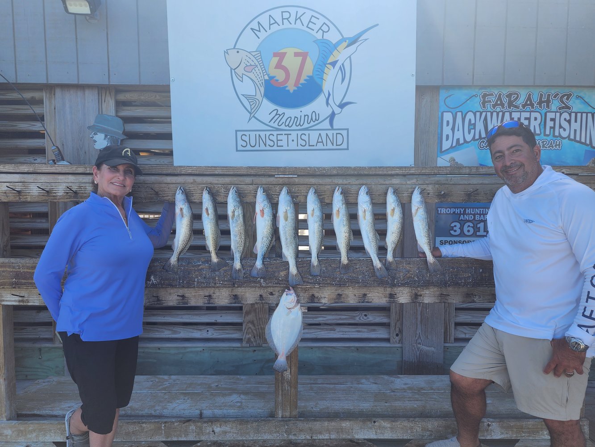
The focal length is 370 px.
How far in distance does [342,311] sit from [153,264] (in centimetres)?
211

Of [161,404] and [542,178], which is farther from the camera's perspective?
[161,404]

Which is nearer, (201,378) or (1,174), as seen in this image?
(1,174)

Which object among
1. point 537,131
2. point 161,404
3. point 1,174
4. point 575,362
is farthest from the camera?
point 537,131

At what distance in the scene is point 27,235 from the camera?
12.8 ft

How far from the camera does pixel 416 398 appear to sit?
10.9 feet

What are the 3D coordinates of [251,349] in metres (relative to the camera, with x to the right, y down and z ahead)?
(-0.49, 1.35, 4.02)

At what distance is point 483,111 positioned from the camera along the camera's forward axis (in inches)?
148

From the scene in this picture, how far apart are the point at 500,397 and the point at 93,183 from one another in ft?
12.5

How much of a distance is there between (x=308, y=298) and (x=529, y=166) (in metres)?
1.70

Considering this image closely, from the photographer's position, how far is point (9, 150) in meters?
3.92

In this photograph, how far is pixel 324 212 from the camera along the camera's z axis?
12.7 feet

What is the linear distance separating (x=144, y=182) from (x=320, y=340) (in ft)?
8.19

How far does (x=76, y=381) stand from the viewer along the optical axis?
2246 millimetres

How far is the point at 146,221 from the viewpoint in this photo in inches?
162

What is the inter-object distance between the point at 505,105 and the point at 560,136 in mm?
635

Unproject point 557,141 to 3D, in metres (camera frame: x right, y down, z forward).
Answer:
(2.62, -0.83, 3.78)

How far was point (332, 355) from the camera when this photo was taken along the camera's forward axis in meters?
4.09

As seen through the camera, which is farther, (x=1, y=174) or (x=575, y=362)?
(x=1, y=174)

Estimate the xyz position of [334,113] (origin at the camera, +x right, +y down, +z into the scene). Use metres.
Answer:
(0.34, -1.00, 3.40)

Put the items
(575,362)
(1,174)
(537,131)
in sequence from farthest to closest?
(537,131) → (1,174) → (575,362)

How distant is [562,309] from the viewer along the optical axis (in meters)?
2.19

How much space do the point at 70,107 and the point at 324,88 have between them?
2.52 m
